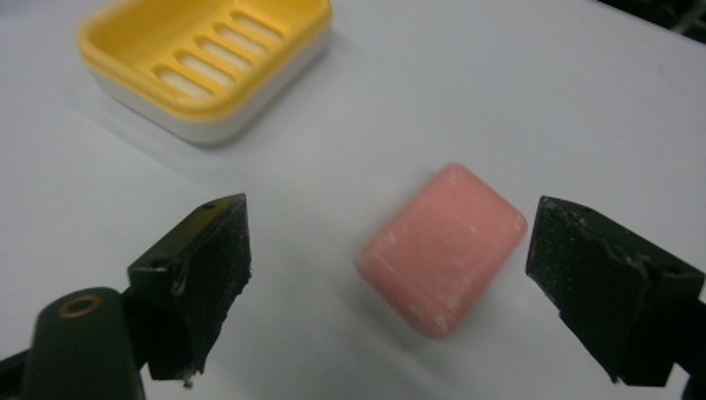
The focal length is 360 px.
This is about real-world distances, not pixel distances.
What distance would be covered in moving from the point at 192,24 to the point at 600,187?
28.4 centimetres

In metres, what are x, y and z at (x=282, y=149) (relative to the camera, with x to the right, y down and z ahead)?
(-0.041, -0.029, 0.211)

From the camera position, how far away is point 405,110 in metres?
0.241

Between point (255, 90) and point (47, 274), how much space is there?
127mm

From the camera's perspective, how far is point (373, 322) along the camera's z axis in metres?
0.171

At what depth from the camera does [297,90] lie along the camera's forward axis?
0.235 meters

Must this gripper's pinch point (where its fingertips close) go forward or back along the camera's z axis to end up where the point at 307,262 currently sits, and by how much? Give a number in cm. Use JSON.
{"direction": "forward", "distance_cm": 6.8}

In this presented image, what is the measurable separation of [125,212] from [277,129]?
9.2cm

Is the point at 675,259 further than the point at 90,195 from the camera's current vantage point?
No

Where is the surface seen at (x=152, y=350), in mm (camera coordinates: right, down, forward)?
(-37, 28, 66)

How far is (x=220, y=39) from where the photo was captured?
0.229 meters

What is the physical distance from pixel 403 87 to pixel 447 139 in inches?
1.95

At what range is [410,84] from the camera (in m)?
0.255

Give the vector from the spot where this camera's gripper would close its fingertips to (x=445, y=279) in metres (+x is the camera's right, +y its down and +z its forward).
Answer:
(0.031, 0.028, 0.044)

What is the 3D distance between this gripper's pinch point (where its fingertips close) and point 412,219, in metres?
0.060

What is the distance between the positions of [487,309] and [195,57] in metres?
0.220

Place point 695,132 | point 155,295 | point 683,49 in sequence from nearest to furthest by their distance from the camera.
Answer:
point 155,295 → point 695,132 → point 683,49

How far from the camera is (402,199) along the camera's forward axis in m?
0.208

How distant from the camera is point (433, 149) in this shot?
0.753 ft

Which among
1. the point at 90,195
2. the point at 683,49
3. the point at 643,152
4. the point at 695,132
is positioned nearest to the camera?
the point at 90,195

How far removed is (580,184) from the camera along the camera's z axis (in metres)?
0.235

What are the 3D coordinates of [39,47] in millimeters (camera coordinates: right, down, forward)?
(-192, -93, 220)

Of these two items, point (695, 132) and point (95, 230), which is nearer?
point (95, 230)

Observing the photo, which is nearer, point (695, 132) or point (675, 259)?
point (675, 259)

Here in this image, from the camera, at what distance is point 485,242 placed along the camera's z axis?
168 mm

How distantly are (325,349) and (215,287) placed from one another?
0.332 ft

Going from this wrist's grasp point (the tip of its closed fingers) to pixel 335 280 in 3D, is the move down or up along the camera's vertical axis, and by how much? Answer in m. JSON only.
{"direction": "down", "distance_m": 0.033}
